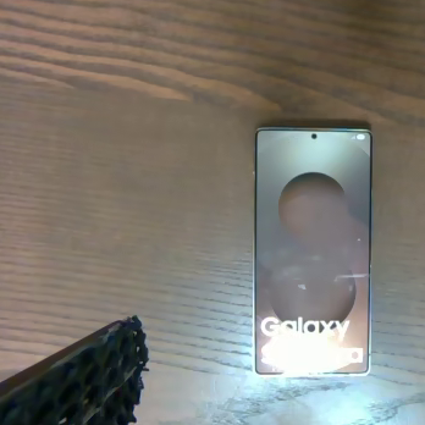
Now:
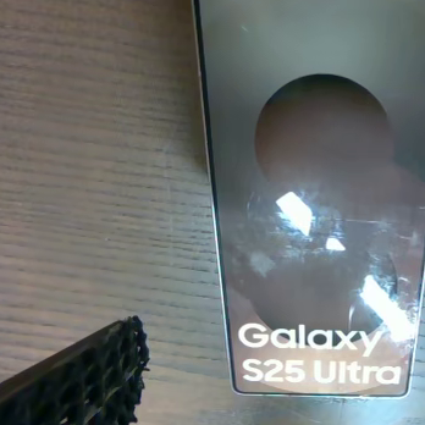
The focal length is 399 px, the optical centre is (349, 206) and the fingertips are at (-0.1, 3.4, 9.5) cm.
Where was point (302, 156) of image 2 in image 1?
[301, 213]
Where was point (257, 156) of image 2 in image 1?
[279, 214]
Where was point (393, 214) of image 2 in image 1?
[351, 245]
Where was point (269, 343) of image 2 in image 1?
[279, 332]
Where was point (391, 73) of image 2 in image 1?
[345, 172]
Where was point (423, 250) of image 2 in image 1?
[369, 268]
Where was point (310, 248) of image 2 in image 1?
[306, 266]
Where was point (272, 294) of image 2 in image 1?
[284, 297]
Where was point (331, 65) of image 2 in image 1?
[317, 168]
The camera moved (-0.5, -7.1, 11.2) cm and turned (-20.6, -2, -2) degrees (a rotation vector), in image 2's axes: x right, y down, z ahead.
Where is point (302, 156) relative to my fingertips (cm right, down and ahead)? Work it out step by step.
In image 1: (301, 213)
Lens distortion: small
Without the rotation = (301, 213) rotated by (20.6, 2, 2) degrees = (315, 63)
Parallax in y = 63 − 156 = -93 px
Pixels from centre = 63 − 206 = -143 px
Depth = (focal length × move down − pixels from centre × move ahead) ÷ parallax = (399 × (-7.1) − (-143) × 11.2) ÷ (-93) = (-2832.9 − (-1601.6)) ÷ (-93) = -1231.3 ÷ (-93) = 13.2 cm
Right of the camera = (x − centre x) × depth ÷ focal length = (302 − 349) × 13.2 ÷ 399 = -1.6 cm
Down from the camera = (y − centre y) × depth ÷ focal length = (156 − 206) × 13.2 ÷ 399 = -1.7 cm
From the fingertips = (right, down, depth) − fingertips = (-1.6, -1.7, 13.2) − (-0.1, 3.4, 9.5) = (-1.5, -5.1, 3.7) cm
Would the fingertips close on that exact spot? no
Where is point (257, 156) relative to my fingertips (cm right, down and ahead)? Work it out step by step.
In image 1: (279, 214)
Lens distortion: small
Without the rotation = (279, 214) rotated by (20.6, 2, 2) degrees = (292, 63)
Parallax in y = 63 − 156 = -93 px
Pixels from centre = 63 − 206 = -143 px
Depth = (focal length × move down − pixels from centre × move ahead) ÷ parallax = (399 × (-7.1) − (-143) × 11.2) ÷ (-93) = (-2832.9 − (-1601.6)) ÷ (-93) = -1231.3 ÷ (-93) = 13.2 cm
Right of the camera = (x − centre x) × depth ÷ focal length = (257 − 349) × 13.2 ÷ 399 = -3.0 cm
Down from the camera = (y − centre y) × depth ÷ focal length = (156 − 206) × 13.2 ÷ 399 = -1.7 cm
From the fingertips = (right, down, depth) − fingertips = (-3.0, -1.7, 13.2) − (-0.1, 3.4, 9.5) = (-2.9, -5.1, 3.7) cm
Would the fingertips close on that exact spot? no
